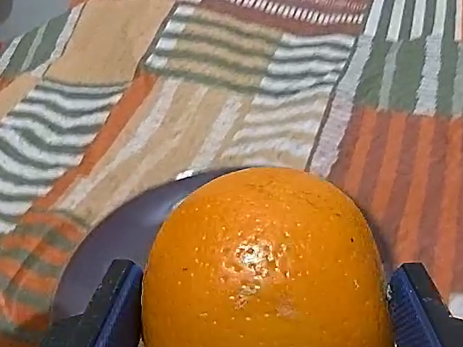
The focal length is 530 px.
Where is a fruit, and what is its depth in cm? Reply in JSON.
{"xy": [267, 328], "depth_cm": 9.4}
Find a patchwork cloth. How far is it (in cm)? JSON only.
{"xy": [450, 94], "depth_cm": 43.1}
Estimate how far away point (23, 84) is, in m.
0.53
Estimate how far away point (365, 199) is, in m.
0.36
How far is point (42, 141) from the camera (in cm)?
46.1
